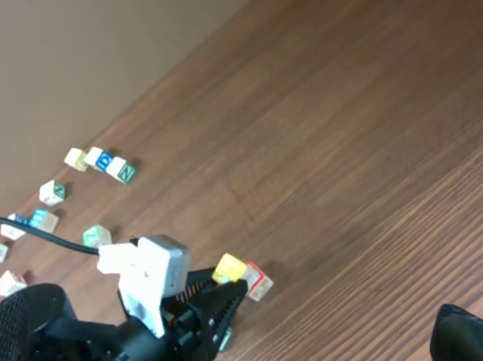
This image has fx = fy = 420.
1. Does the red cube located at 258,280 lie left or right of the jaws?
Right
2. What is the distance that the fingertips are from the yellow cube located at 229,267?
Approximately 34 cm
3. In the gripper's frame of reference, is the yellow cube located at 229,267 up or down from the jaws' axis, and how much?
Down by 20 cm
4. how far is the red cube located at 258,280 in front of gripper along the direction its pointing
Approximately 31 cm
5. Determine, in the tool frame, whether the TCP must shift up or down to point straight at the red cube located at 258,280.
Down
